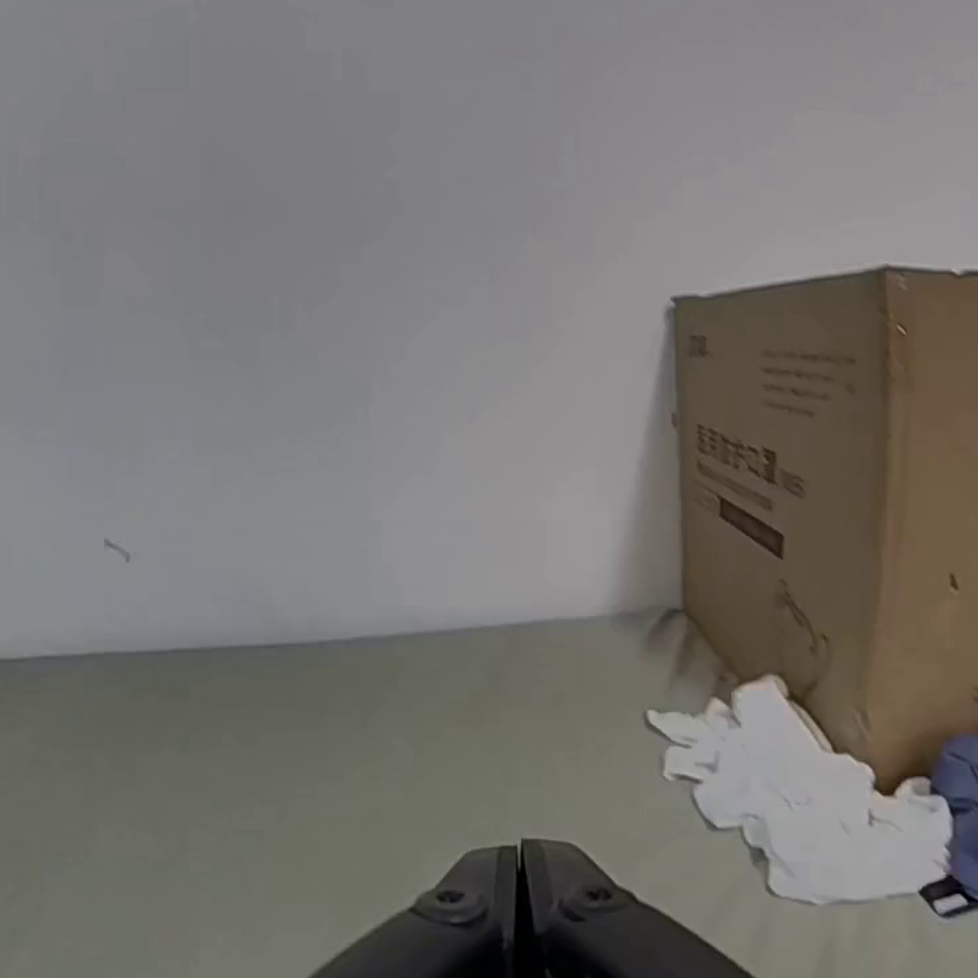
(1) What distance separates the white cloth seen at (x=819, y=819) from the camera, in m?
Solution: 0.586 metres
